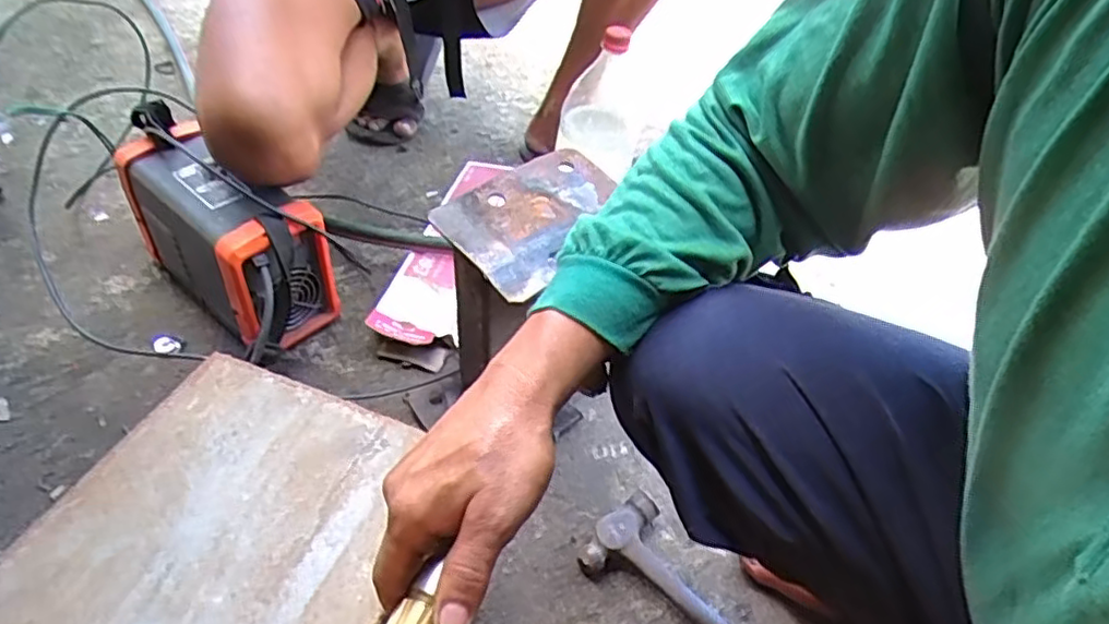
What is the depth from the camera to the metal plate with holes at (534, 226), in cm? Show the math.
Edges: (473, 263), (583, 155)
Real span across the view ≈ 13.4 cm
Apparent span = √((583 - 473)² + (263 - 155)²) = 154 px
Focal length ≈ 710 px
Depth = focal length × real span / apparent span = 710 × 13.4 / 154 = 61.8 cm
